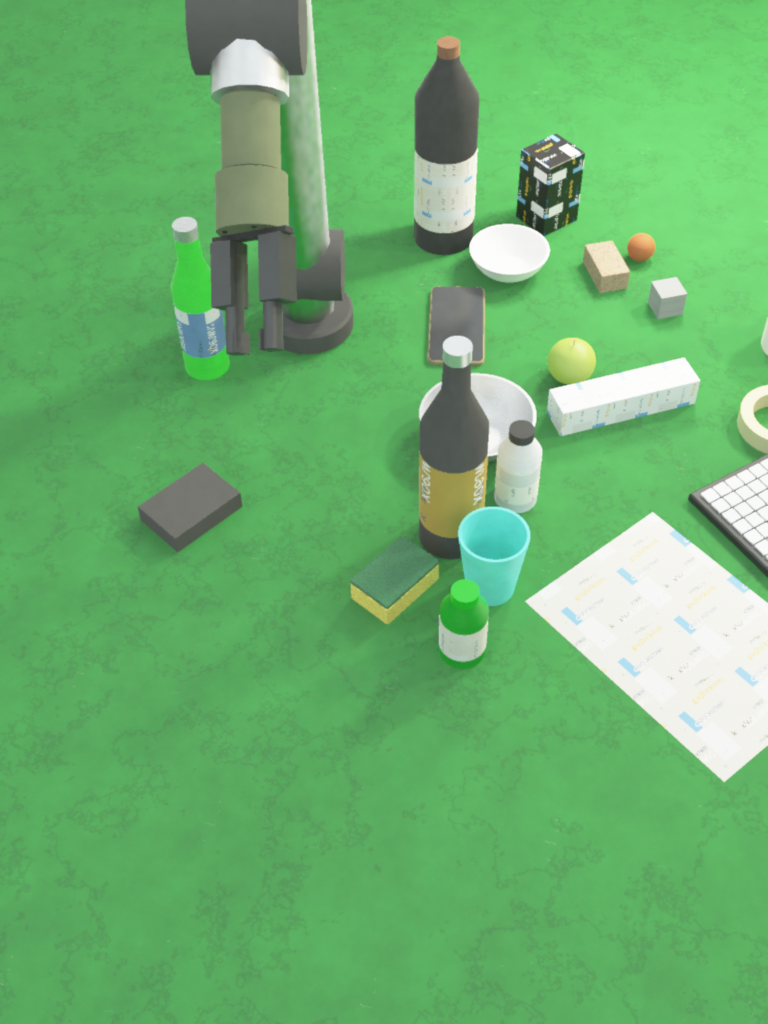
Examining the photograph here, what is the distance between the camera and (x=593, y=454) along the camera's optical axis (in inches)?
62.85

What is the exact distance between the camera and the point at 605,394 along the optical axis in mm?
1606

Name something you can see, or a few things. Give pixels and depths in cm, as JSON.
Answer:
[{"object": "box", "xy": [622, 396], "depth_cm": 160.3}, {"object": "bottle", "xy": [451, 454], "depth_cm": 135.4}]

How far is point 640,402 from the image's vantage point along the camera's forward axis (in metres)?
1.616

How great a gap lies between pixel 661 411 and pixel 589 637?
0.377m

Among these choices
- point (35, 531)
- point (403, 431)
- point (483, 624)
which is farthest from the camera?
point (403, 431)

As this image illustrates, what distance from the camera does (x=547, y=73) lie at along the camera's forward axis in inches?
85.84

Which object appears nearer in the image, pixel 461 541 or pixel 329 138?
pixel 461 541

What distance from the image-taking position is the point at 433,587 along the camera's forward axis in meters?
1.464

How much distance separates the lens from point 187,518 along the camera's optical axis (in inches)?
59.14

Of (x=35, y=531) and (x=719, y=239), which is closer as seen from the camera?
(x=35, y=531)

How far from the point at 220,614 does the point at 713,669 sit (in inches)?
21.75

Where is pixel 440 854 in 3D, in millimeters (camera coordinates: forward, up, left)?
(1249, -338, -56)

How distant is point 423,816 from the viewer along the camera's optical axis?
127.6 centimetres

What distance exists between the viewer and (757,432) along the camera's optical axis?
1584 mm

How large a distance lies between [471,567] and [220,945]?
1.551 feet

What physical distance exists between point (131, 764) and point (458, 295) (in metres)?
0.824

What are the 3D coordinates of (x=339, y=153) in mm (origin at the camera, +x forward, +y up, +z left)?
(2034, 576, 71)
